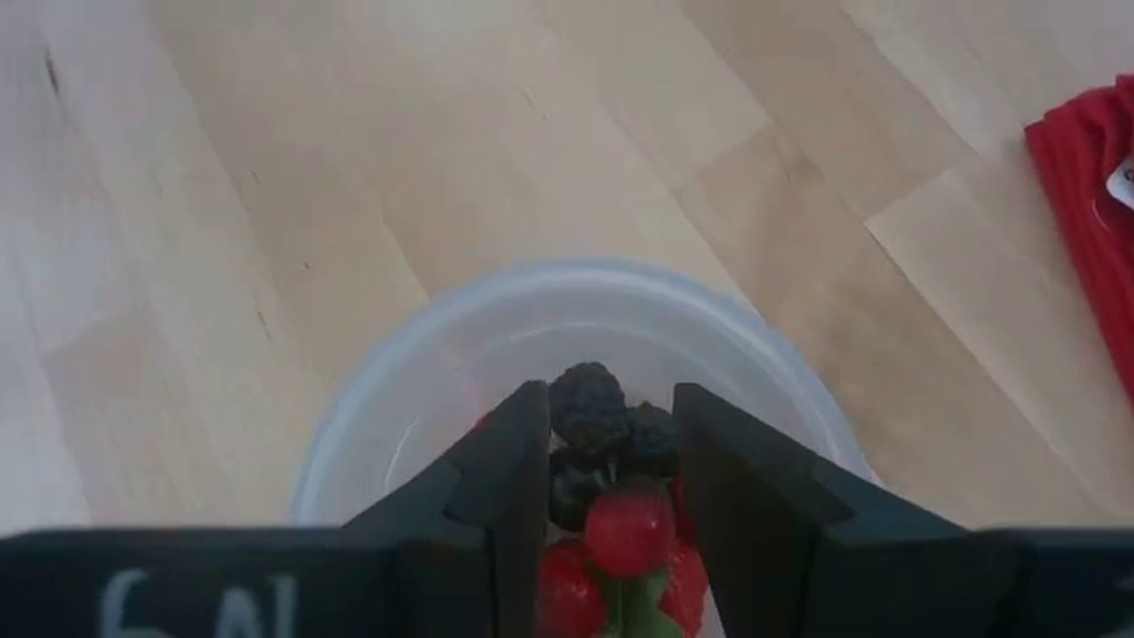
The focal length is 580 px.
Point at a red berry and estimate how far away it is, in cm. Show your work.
Pixel: (628, 532)
Opposite edges: (629, 484), (629, 576)
Span in the image = 576 − 484 = 92 px
Actual span ≈ 2.2 cm
Distance from the camera = focal length × actual span ÷ span in the image = 580 × 2.2 ÷ 92 = 13.9 cm
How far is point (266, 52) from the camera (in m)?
0.246
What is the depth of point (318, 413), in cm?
20.1
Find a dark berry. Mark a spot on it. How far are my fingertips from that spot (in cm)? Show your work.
Where the fingertips would meet: at (624, 414), depth ≈ 10.9 cm
Dark berry: at (585, 392), depth ≈ 15.9 cm
Ahead = object depth − fingertip depth = 15.9 − 10.9 = 5.0 cm
Right of the fingertips ≈ -0.6 cm
Down from the fingertips ≈ 0.2 cm
Straight-line distance = √(ahead² + right² + down²) = √(5.0² + (-0.6)² + 0.2²) = 5.0 cm
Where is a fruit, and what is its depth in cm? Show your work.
Pixel: (580, 475)
Opposite edges: (581, 456), (581, 530)
Span in the image = 530 − 456 = 74 px
Actual span ≈ 1.9 cm
Distance from the camera = focal length × actual span ÷ span in the image = 580 × 1.9 ÷ 74 = 14.9 cm
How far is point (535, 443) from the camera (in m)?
0.080
